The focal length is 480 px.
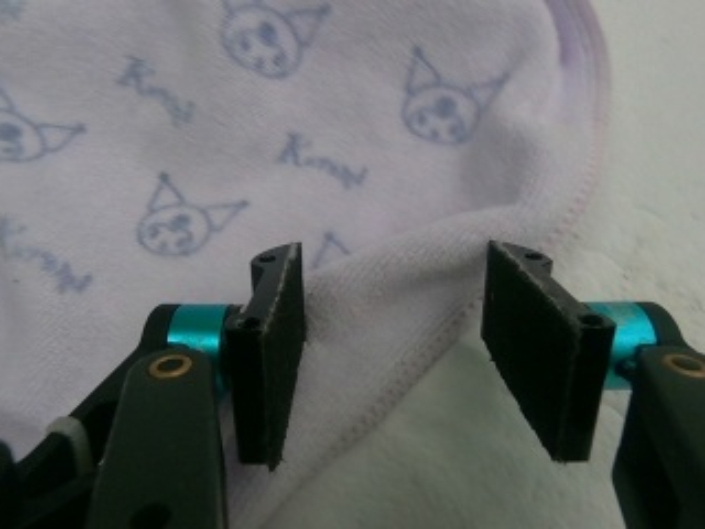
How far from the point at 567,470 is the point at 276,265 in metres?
0.071

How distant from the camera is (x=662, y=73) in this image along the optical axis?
152mm

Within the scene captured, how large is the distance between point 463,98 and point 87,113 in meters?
0.100

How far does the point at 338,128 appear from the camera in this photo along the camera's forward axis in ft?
0.393

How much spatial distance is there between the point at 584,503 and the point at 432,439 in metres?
0.031

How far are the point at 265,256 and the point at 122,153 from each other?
60mm

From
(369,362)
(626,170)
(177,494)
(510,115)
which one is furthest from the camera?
(626,170)

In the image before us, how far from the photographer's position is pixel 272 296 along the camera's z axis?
7.5cm

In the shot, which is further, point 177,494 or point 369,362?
point 369,362

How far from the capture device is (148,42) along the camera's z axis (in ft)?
0.438

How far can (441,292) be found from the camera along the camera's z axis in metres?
0.095

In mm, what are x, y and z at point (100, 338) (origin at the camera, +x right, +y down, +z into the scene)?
(-50, 15, 94)

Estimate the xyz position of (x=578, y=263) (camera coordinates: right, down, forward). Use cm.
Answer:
(5.2, 0.0, 11.2)

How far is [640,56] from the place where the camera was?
0.512ft

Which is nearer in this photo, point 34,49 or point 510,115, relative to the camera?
point 510,115

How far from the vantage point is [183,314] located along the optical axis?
0.076 m

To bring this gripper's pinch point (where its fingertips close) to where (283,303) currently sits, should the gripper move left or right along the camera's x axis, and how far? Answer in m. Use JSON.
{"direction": "left", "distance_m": 0.018}

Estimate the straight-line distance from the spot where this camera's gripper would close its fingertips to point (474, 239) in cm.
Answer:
2.7

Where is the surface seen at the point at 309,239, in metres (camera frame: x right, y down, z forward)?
(-0.009, -0.005, 0.103)

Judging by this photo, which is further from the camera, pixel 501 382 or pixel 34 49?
pixel 34 49

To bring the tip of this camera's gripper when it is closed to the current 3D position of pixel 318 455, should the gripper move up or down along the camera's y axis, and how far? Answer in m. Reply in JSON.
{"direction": "down", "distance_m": 0.031}

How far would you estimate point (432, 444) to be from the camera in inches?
3.94

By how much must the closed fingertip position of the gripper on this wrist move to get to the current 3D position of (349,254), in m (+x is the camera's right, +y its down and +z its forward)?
(-0.008, -0.008, -0.014)

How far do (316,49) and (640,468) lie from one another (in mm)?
117

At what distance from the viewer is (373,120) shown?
121mm

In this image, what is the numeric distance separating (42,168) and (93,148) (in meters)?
0.013

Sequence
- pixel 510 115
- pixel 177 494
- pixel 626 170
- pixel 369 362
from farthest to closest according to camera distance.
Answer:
1. pixel 626 170
2. pixel 510 115
3. pixel 369 362
4. pixel 177 494
